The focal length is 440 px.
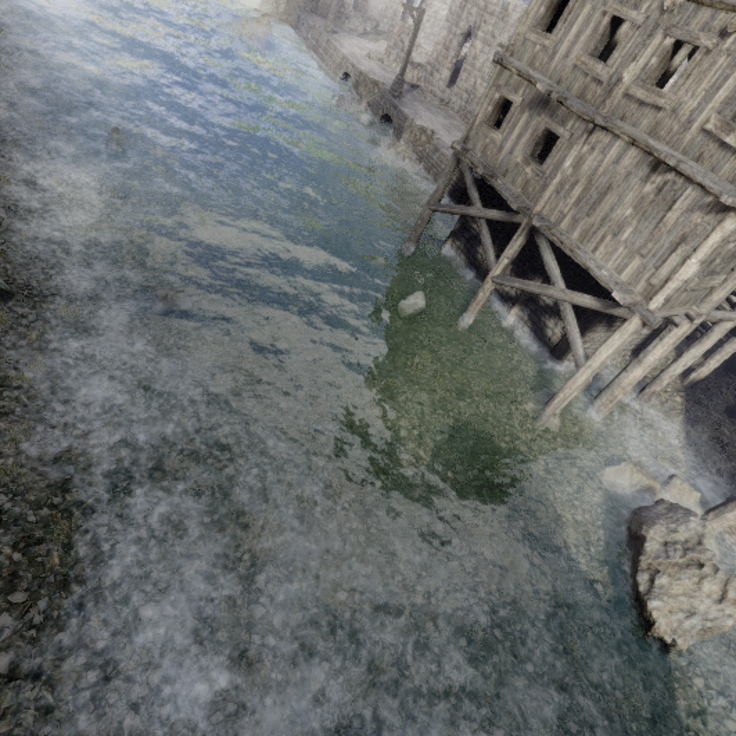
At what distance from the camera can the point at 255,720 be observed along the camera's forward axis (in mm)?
6653

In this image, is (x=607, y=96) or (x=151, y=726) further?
(x=607, y=96)

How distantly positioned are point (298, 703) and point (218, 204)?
674 inches

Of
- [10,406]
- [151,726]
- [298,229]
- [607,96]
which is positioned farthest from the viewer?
[298,229]

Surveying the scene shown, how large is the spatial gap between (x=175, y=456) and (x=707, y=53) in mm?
14643

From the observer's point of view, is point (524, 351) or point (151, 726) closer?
point (151, 726)

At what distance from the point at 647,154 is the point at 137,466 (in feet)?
45.6

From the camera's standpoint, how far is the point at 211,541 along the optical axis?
8.36 metres

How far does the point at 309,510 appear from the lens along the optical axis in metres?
9.62

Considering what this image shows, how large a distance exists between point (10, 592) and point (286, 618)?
4377 millimetres

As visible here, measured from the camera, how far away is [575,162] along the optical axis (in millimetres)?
13037

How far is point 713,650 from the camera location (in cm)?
1025

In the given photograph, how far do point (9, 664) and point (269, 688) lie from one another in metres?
3.77

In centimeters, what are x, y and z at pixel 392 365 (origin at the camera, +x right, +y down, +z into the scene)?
(76, -6, 1430)

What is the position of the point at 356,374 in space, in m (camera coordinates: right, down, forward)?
(-0.38, 0.23, 13.42)

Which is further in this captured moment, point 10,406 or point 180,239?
point 180,239

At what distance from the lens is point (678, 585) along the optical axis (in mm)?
9487

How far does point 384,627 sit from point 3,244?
13437mm

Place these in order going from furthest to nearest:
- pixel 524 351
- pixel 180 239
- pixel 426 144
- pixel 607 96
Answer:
1. pixel 426 144
2. pixel 524 351
3. pixel 180 239
4. pixel 607 96

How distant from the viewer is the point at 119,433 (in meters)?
9.16

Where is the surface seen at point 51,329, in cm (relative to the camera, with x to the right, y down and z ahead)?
(-757, -91, 1027)

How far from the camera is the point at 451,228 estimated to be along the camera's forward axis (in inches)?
901

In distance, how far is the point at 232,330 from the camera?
510 inches
